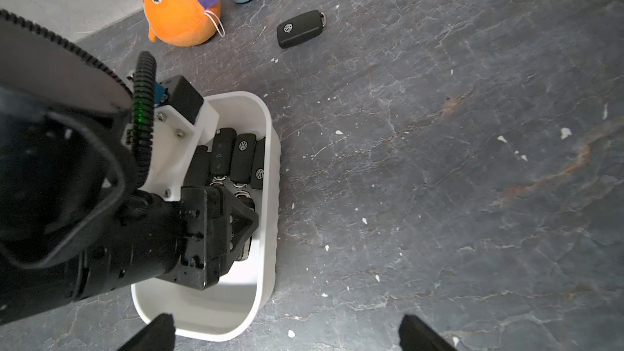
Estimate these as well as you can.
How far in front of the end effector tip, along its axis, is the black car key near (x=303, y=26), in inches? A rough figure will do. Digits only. 12
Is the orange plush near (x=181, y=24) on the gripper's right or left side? left
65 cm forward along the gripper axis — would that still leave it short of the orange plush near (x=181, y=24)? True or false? False
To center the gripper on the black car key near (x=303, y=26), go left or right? right
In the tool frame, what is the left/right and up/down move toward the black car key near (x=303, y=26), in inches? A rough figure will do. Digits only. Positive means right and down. (1, -5)
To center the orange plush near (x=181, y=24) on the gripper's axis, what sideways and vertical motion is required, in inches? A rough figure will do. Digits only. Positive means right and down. (-6, -6)
